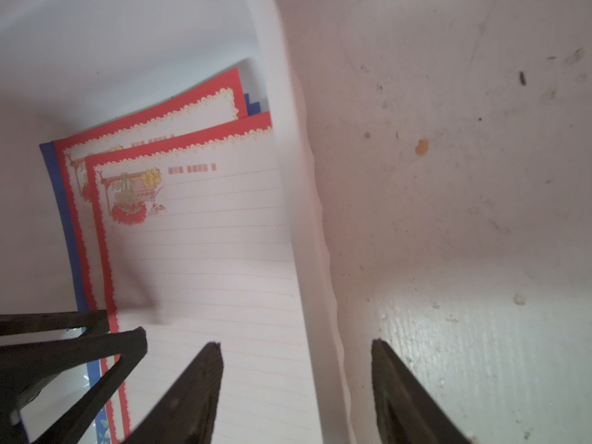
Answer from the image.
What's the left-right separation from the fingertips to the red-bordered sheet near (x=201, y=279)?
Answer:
Left: 65 mm.
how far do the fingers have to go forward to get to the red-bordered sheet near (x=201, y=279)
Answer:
74 mm.
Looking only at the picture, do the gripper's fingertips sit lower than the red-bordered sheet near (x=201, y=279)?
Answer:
Yes.
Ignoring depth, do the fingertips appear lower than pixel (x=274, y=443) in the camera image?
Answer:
No.
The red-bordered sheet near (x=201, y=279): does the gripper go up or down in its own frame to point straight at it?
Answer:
Down.
